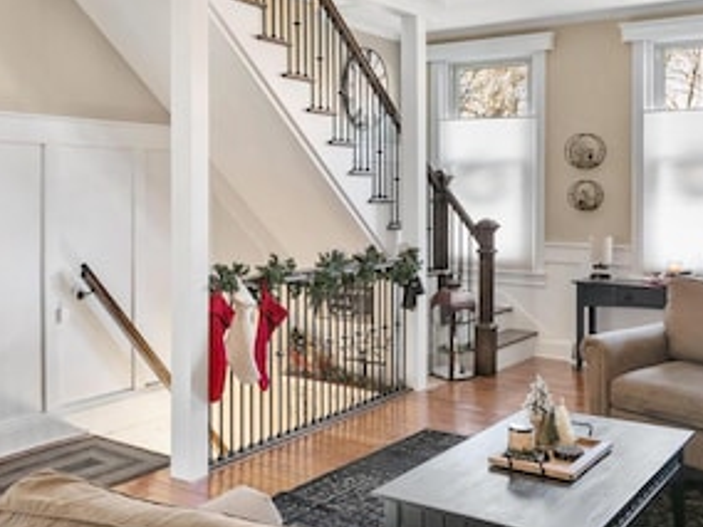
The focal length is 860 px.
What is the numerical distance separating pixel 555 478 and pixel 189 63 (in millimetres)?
2509

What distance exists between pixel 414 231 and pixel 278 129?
122cm

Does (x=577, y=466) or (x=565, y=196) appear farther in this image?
(x=565, y=196)

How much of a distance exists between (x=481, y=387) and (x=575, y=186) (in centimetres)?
200

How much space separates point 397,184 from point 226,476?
8.92ft

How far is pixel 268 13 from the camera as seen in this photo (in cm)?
532

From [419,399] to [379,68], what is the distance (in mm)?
3284

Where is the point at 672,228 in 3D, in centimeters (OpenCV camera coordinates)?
(246, -28, 679)

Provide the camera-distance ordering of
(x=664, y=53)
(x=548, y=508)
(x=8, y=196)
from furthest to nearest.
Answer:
(x=664, y=53), (x=8, y=196), (x=548, y=508)

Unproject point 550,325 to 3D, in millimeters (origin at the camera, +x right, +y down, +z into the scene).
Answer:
(1655, 499, 7390)

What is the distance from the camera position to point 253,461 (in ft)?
15.1

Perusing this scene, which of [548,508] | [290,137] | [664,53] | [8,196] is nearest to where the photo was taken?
[548,508]

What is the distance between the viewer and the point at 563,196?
727cm

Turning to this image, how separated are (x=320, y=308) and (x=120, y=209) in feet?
4.96

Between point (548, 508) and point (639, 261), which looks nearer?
point (548, 508)

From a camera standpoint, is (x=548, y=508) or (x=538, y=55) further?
(x=538, y=55)

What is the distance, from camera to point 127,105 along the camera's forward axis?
5310 mm

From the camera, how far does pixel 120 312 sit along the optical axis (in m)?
5.15

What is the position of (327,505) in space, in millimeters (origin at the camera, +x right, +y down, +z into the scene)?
(-112, 1076, 3974)

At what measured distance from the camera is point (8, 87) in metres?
4.56

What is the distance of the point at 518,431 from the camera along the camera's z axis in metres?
3.25

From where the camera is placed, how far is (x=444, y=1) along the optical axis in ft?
20.9

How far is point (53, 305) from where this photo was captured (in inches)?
193
